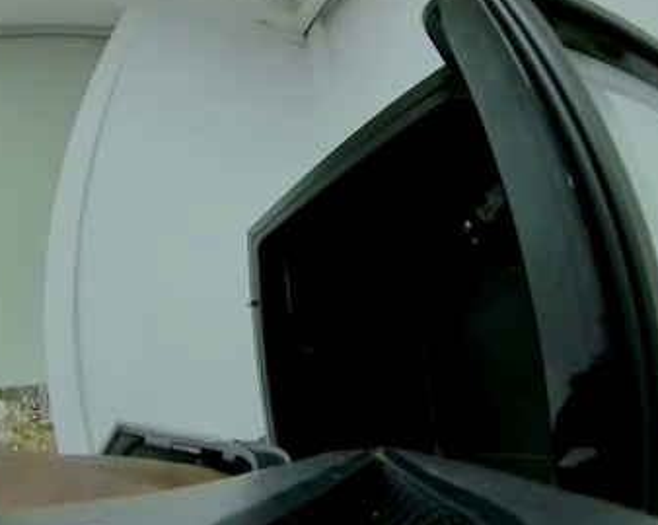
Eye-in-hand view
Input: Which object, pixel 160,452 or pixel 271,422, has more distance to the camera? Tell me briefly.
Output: Pixel 271,422 is further.
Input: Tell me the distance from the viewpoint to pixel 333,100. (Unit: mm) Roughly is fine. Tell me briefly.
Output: The depth is 1329 mm.
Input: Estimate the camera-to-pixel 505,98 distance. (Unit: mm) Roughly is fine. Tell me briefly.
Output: The camera is 104 mm from pixel 505,98.
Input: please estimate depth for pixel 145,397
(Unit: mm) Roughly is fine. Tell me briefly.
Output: I'd say 761 mm.
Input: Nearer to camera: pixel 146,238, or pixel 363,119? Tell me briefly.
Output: Pixel 146,238, I think.
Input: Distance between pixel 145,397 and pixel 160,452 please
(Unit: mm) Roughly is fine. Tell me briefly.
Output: I'd say 816 mm.
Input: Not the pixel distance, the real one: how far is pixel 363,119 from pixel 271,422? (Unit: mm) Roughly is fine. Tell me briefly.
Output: About 1139 mm, straight-line.
